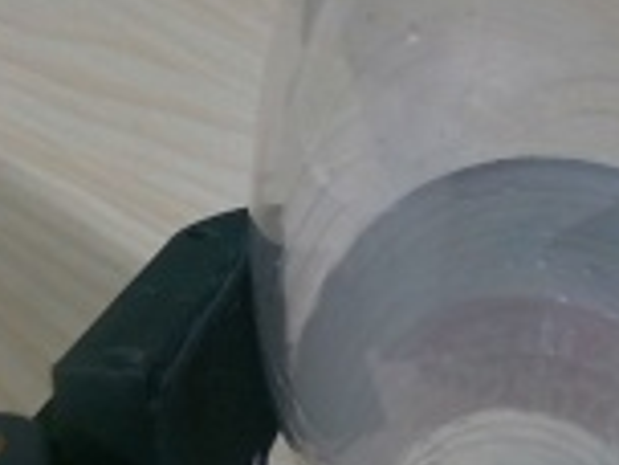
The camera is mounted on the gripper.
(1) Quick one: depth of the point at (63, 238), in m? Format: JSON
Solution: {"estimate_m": 0.299}
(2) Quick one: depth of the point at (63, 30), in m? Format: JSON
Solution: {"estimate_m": 0.357}
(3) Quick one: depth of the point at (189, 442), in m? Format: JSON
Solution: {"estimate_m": 0.075}
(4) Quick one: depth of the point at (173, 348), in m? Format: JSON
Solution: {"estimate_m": 0.074}
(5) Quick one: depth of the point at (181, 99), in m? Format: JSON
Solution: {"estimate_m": 0.326}
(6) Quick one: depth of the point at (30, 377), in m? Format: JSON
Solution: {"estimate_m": 0.273}
